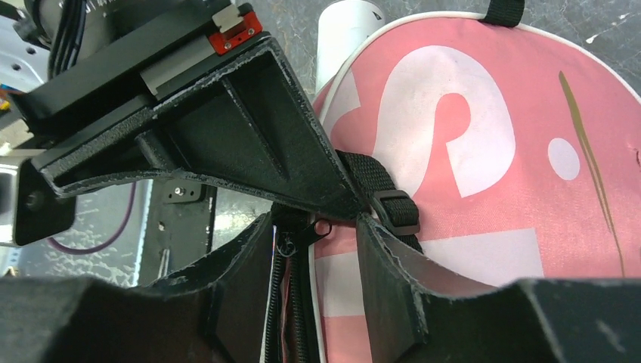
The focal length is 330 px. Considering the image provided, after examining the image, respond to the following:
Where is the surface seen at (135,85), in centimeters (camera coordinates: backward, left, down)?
(-12.4, 7.0, -3.7)

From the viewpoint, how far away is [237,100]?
12.6 cm

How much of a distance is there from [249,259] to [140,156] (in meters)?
0.07

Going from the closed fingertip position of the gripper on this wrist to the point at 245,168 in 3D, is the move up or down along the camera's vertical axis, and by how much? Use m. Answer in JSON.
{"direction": "up", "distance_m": 0.023}

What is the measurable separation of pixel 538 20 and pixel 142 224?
50.1 cm

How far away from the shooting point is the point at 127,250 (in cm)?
44.8

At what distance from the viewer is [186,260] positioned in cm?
39.3

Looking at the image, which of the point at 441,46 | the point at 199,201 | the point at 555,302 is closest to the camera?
the point at 555,302

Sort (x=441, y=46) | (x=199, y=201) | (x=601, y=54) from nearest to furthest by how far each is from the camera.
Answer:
(x=441, y=46)
(x=601, y=54)
(x=199, y=201)

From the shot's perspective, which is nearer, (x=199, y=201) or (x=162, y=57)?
(x=162, y=57)

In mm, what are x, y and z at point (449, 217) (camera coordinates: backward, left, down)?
(-155, -62, 16)

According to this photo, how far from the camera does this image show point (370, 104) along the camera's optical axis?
0.17m

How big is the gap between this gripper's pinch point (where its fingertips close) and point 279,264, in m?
0.03

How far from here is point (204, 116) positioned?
0.440ft

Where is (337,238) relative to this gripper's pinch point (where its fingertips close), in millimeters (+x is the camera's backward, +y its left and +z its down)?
(-2, -10, 9)

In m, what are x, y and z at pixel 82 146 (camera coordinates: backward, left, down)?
(-0.120, 0.087, -0.013)

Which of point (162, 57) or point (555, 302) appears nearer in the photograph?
point (555, 302)

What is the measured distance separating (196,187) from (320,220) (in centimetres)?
29.4

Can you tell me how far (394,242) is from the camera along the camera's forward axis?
0.10 m

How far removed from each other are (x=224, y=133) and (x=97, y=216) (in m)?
0.48

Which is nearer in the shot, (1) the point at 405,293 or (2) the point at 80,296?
(2) the point at 80,296

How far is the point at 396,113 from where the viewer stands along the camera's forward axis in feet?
0.57

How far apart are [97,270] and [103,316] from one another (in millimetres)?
541

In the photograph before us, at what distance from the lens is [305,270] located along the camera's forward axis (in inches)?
5.96

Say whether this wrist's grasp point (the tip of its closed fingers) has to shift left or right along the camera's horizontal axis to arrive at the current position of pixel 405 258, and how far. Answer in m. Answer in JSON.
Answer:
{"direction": "right", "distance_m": 0.026}

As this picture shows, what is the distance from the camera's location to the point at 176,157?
132mm

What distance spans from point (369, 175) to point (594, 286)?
0.12 m
